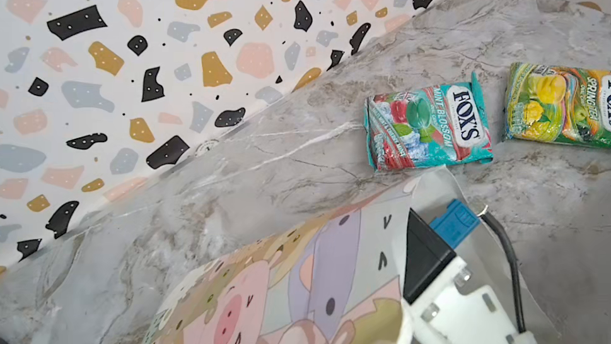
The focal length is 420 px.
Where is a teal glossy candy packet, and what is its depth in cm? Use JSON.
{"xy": [425, 125], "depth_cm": 50.0}
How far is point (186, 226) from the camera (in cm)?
50.9
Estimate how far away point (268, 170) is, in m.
0.55
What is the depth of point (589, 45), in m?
0.59
